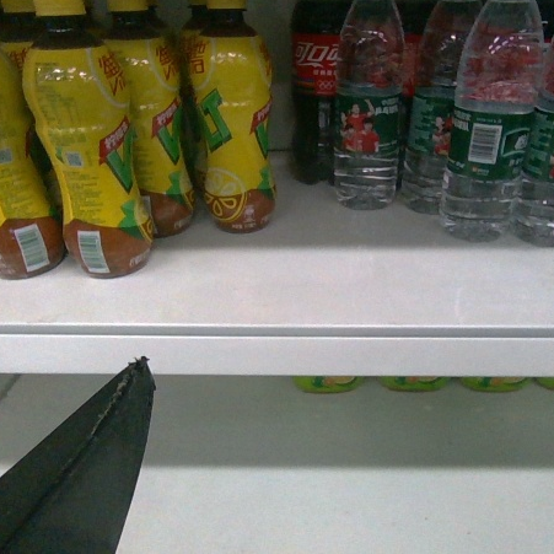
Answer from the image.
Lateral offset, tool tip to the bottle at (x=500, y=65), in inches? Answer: 5.6 in to the right
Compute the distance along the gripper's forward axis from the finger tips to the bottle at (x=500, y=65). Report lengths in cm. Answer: About 33.1 cm
